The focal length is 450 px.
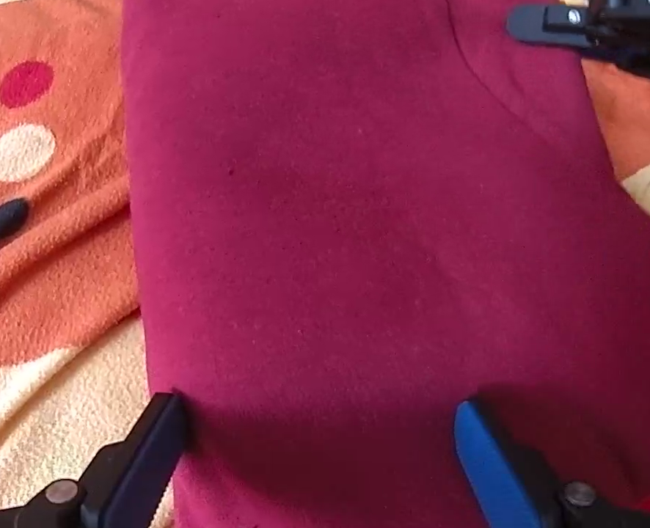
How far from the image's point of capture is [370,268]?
13.0 cm

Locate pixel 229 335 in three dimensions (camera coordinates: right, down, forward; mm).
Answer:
(-26, 19, 119)

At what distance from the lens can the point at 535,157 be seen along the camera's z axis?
155 mm

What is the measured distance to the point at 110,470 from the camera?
3.01 inches

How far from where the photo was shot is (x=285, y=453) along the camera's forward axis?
0.112m

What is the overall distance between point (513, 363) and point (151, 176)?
12.8 cm

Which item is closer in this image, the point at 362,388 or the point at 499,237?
the point at 362,388

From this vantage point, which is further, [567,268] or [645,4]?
[567,268]

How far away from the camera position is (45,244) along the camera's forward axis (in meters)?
0.165

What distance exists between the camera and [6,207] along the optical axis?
17.1cm

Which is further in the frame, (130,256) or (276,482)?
(130,256)

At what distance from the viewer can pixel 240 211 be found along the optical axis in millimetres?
129

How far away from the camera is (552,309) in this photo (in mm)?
136

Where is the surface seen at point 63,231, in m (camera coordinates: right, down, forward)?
(-0.112, -0.015, 0.170)

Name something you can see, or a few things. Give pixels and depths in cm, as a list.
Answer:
- red cloth [359, 237]: 13.3 cm

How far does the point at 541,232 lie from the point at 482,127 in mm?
44

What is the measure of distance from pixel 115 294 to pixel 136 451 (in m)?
0.095

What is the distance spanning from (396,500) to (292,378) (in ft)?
0.149
